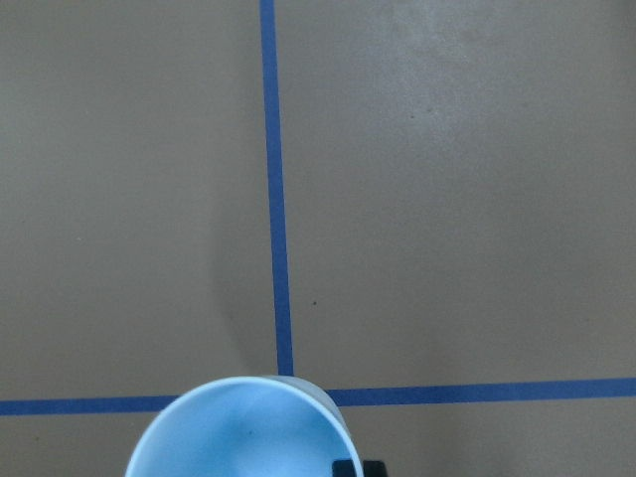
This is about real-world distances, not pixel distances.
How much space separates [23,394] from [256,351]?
170 mm

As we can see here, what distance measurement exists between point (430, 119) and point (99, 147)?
0.226m

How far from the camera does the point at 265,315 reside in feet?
0.947

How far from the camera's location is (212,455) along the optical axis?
20.8 cm

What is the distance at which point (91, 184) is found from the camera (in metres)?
0.319

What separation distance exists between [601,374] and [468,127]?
0.519 ft

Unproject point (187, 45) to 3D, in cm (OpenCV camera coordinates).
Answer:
(-9.0, -13.2, 31.6)

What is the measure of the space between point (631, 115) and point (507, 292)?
12.4 centimetres

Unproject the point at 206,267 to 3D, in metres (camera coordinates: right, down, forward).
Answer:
(-0.073, 0.020, 0.299)

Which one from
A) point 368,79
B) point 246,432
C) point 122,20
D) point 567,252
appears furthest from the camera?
point 122,20

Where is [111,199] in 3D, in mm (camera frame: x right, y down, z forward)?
(-142, -26, 315)

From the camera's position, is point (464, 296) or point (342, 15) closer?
point (464, 296)

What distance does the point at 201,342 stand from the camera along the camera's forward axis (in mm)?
295

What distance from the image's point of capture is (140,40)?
323mm

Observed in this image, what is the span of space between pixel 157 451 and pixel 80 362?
162mm

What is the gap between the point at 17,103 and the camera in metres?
0.336

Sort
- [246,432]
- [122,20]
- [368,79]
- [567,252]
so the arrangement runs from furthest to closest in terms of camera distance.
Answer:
[122,20] > [368,79] > [567,252] > [246,432]

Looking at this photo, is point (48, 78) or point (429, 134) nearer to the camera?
point (429, 134)

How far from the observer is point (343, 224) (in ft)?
0.936

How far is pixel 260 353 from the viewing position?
0.287 m

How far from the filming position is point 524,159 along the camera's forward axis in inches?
10.63

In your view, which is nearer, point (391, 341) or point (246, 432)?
point (246, 432)
